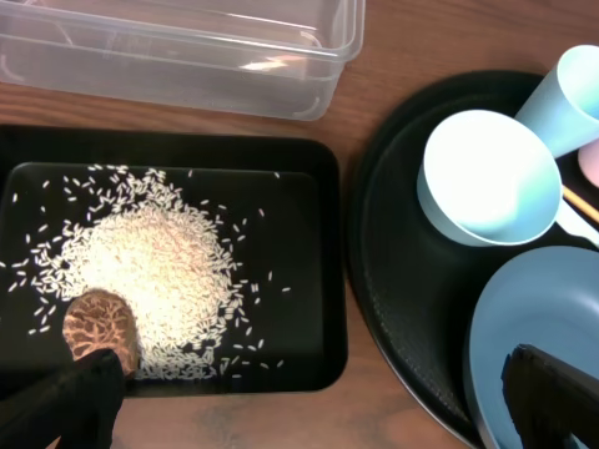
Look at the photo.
(1) Can you tell me if the shallow black tray at [421, 275] is right or left of the thin wooden stick at [570, 197] in this shot?
Solution: left
(2) The direction from the thin wooden stick at [570, 197] to the shallow black tray at [421, 275] in the image: down or up?
Solution: down
